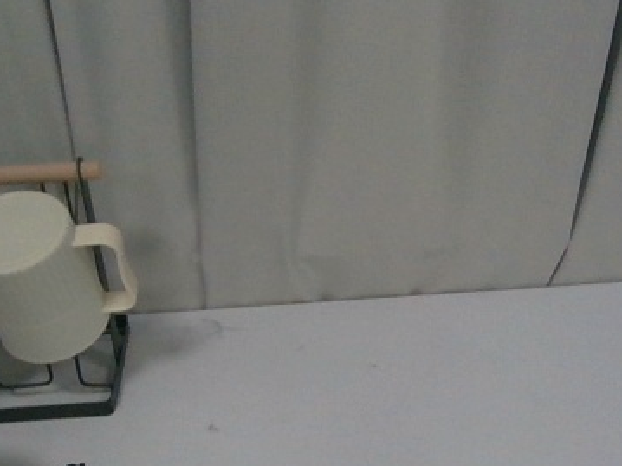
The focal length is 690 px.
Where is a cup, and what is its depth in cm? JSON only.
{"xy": [21, 253], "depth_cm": 42.7}
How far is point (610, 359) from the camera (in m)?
0.58
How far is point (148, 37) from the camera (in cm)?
49.2
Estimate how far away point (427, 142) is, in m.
0.57
